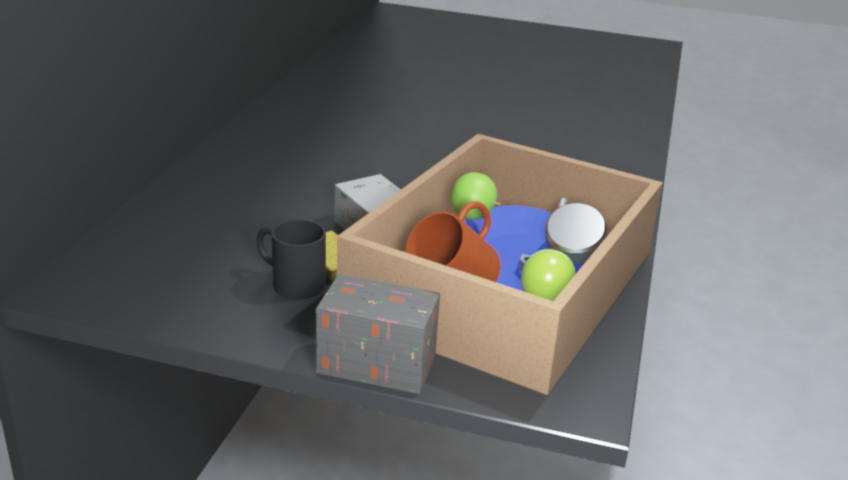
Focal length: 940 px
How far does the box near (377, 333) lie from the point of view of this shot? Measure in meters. 1.08 meters
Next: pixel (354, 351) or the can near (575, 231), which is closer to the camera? pixel (354, 351)
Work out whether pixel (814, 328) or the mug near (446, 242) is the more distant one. pixel (814, 328)
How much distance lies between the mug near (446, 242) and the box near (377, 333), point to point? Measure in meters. 0.23 meters
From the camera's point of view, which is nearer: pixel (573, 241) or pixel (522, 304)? pixel (522, 304)
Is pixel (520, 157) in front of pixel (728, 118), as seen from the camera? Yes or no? yes
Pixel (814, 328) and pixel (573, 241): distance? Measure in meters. 1.55 meters
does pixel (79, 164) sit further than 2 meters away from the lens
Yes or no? no
